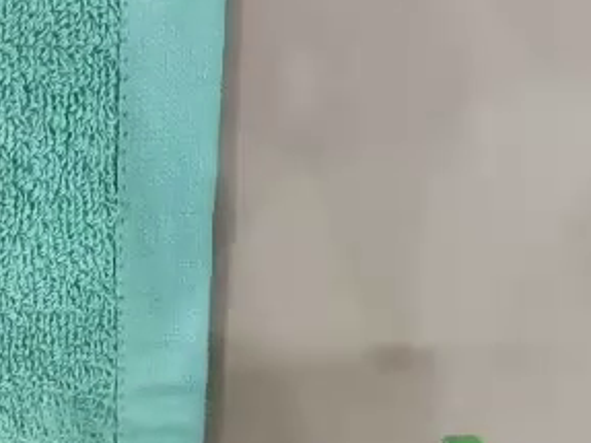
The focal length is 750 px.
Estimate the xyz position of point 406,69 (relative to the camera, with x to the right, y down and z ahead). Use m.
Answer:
(0.022, -0.030, 0.143)

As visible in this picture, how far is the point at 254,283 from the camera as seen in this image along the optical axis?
153 millimetres

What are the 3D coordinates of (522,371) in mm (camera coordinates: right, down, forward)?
(53, 34, 165)

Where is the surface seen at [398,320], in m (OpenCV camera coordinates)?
(0.022, 0.021, 0.158)

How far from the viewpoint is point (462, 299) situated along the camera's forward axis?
15.8cm

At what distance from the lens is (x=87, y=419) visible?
0.518 feet

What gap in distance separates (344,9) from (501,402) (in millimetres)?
95

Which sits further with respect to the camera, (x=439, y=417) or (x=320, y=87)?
(x=439, y=417)

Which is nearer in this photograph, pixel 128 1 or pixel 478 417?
pixel 128 1

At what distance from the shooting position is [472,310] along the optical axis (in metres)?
0.159

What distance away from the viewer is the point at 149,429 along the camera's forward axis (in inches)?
6.30

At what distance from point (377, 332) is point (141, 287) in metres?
0.051

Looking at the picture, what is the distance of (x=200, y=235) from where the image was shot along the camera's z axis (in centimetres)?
14.8

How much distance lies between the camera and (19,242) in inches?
5.69

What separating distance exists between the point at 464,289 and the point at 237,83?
0.211 ft

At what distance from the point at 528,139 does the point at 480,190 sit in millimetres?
15

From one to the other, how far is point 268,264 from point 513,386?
0.213 ft

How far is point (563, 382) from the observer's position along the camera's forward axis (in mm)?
167

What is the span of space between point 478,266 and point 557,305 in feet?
0.073

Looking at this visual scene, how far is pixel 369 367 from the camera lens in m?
0.161
